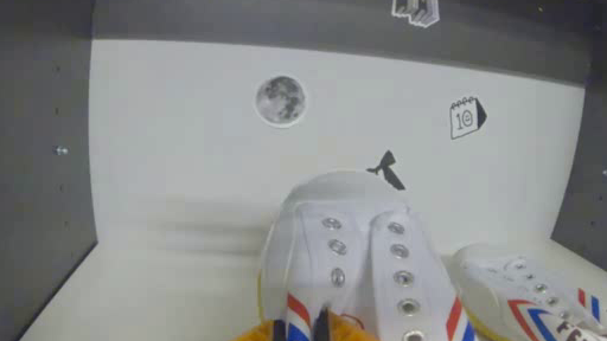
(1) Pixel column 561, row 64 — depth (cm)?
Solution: 33.7 cm.
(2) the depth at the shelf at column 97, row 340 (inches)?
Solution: 8.8 in.
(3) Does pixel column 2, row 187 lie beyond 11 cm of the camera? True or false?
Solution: True.
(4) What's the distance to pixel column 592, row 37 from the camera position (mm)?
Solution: 325 mm.
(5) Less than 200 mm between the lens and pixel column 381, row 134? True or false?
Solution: False.
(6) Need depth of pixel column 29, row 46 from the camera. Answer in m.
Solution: 0.183 m.
